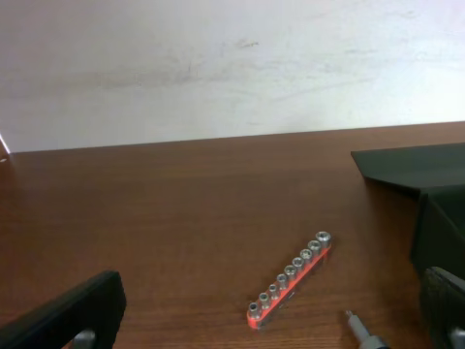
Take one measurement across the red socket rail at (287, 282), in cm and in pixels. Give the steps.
Actual size ~ 12.0 cm
Edges: (248, 324), (331, 236)
Apparent size = sqrt((331 - 248)**2 + (324 - 236)**2) = 121 px
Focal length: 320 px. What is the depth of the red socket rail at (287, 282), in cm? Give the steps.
Depth = focal length * actual size / apparent size = 320 * 12.0 / 121 = 31.7 cm
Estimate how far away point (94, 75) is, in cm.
57.0
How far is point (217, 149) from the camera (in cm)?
59.0
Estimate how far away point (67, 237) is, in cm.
39.7
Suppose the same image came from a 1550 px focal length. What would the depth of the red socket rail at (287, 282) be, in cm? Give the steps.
Depth = focal length * actual size / apparent size = 1550 * 12.0 / 121 = 153.7 cm
